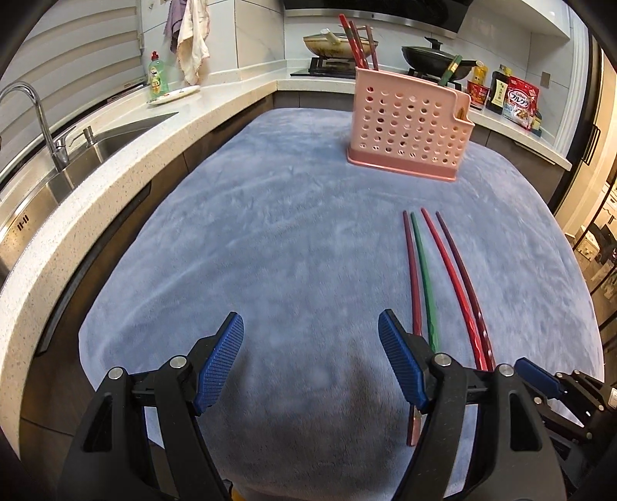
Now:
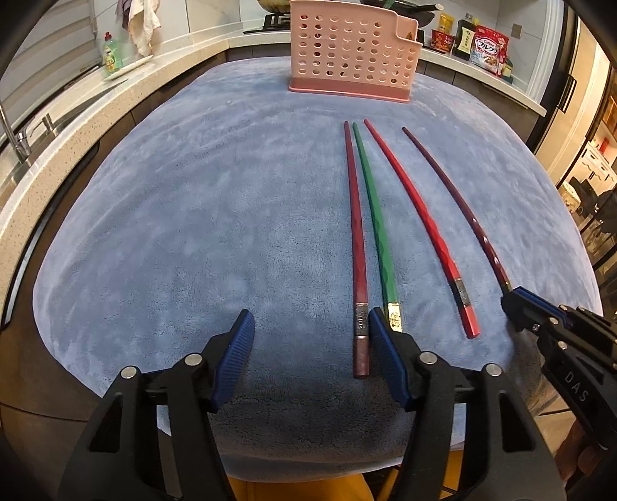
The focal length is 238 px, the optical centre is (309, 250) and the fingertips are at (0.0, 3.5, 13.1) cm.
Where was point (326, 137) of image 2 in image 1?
[390, 229]
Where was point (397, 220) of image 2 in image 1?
[446, 321]
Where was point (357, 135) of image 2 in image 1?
[415, 228]
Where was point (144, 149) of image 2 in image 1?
[206, 209]
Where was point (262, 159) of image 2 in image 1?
[335, 252]
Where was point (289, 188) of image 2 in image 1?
[361, 287]
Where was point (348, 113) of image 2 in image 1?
[406, 199]
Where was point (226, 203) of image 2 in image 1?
[306, 298]
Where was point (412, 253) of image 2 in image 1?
[455, 351]
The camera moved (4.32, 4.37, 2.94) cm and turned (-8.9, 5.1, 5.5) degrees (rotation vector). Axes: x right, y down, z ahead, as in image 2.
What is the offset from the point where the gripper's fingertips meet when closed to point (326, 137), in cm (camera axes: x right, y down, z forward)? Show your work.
In image 1: (390, 229)
Lens distortion: too large to triangulate
Estimated depth ≈ 21.3 cm
Right of the camera ≈ 1.7 cm
Down from the camera ≈ -11.0 cm
From the fingertips = (right, down, depth) − fingertips = (1.7, -11.0, 21.3) − (0.0, 3.5, 13.1) = (1.7, -14.5, 8.2) cm
Between the fingers? no
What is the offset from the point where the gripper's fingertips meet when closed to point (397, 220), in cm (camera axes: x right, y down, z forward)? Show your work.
In image 1: (446, 321)
Lens distortion: too large to triangulate
Estimated depth ≈ 16.0 cm
Right of the camera ≈ 6.2 cm
Down from the camera ≈ -2.1 cm
From the fingertips = (right, down, depth) − fingertips = (6.2, -2.1, 16.0) − (0.0, 3.5, 13.1) = (6.2, -5.6, 2.9) cm
Between the fingers? no
